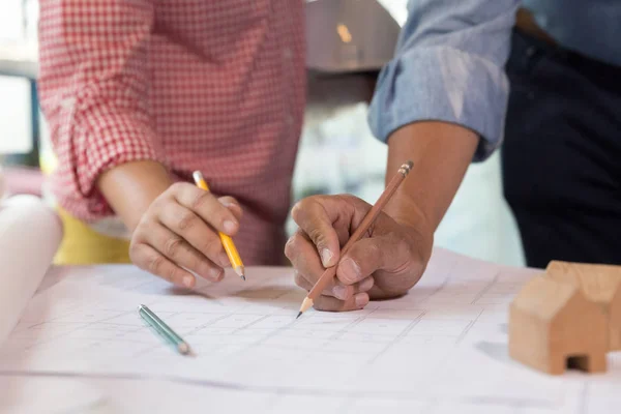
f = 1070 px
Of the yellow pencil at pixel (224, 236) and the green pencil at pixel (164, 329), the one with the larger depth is the yellow pencil.
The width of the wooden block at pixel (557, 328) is 61 mm.
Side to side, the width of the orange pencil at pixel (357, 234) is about 6 mm.
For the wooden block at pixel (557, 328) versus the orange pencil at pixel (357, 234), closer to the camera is the wooden block.
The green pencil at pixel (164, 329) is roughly 8 mm across.
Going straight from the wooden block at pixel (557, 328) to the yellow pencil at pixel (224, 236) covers 349 mm.
